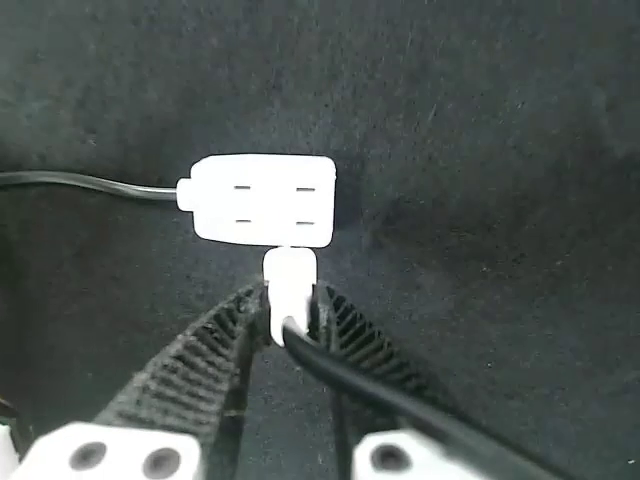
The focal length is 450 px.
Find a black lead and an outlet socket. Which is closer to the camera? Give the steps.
Black lead: pixel (91, 182), depth ≈ 17.8 cm
Outlet socket: pixel (262, 200), depth ≈ 13.9 cm
Comparison: 13.9 < 17.8
Closer: outlet socket
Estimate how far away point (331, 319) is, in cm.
11.4
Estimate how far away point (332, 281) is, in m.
0.184
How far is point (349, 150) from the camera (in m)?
0.168
